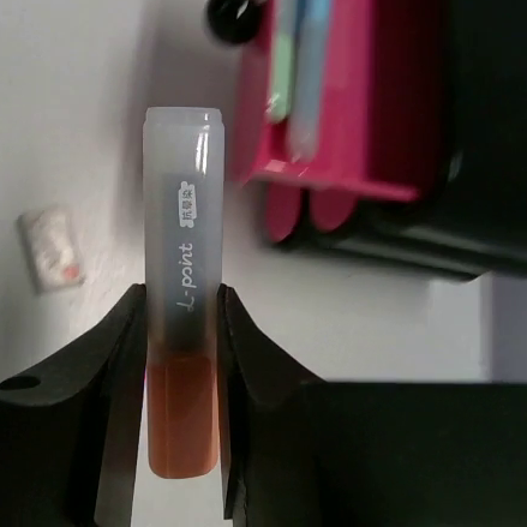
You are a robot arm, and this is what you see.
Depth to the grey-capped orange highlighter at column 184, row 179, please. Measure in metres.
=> 0.135 m.
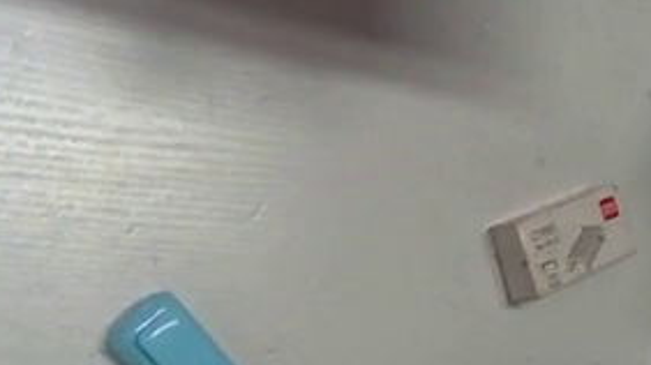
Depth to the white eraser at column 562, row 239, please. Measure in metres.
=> 0.338 m.
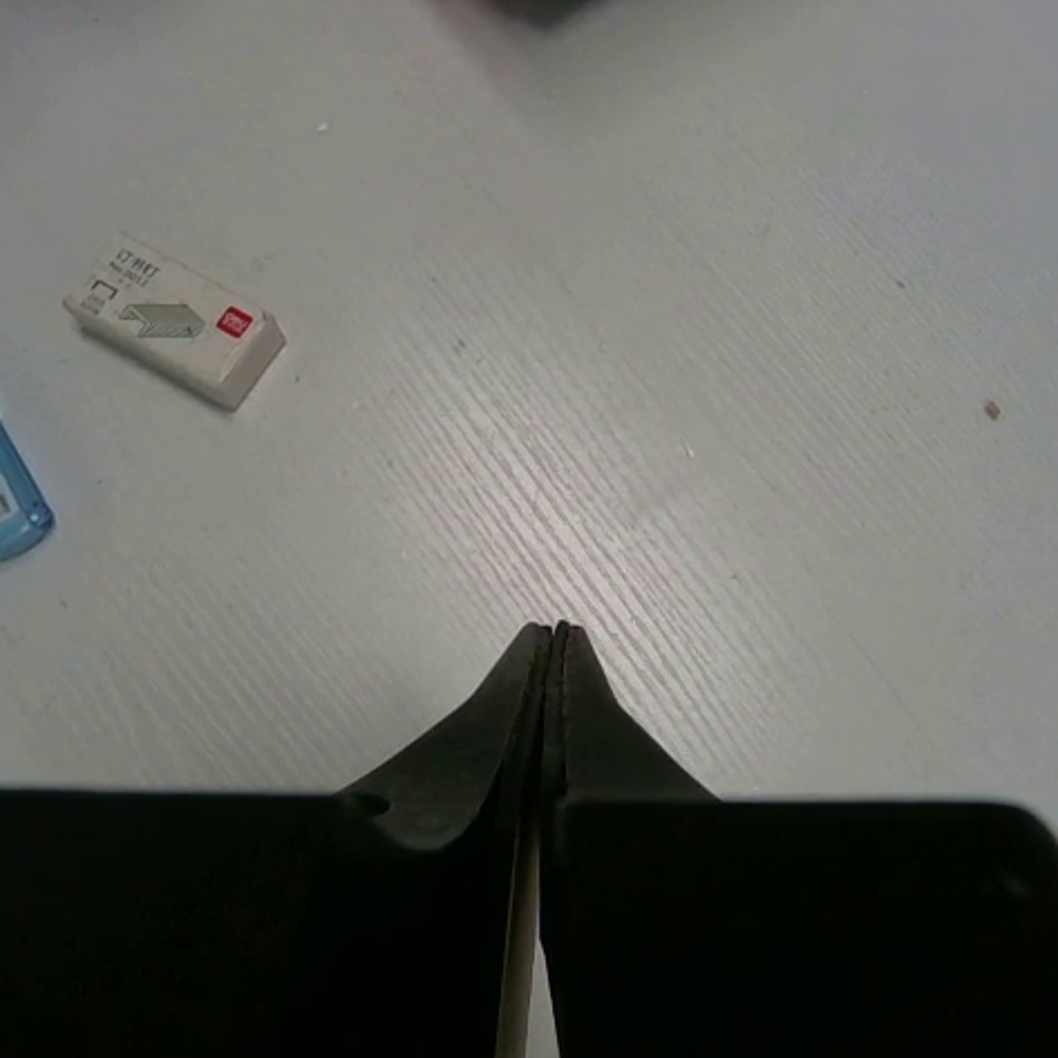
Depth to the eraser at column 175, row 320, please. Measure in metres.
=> 0.262 m.
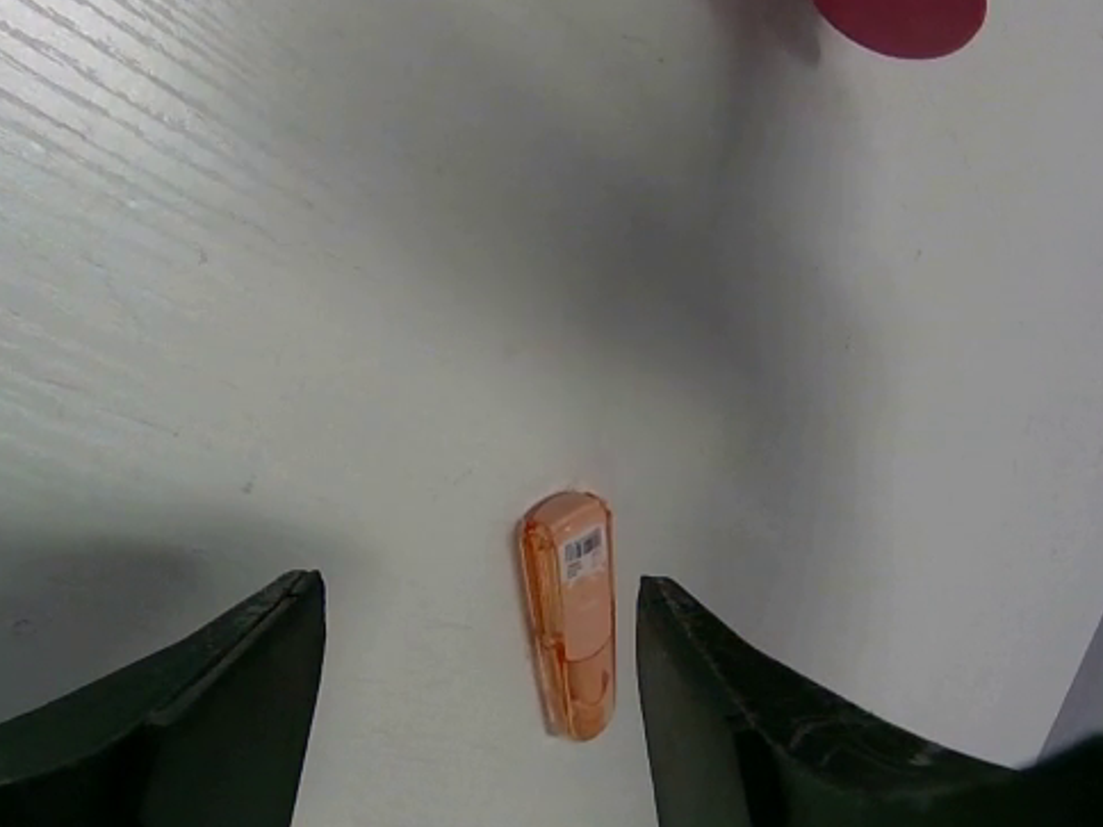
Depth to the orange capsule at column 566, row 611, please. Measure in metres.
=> 0.255 m.
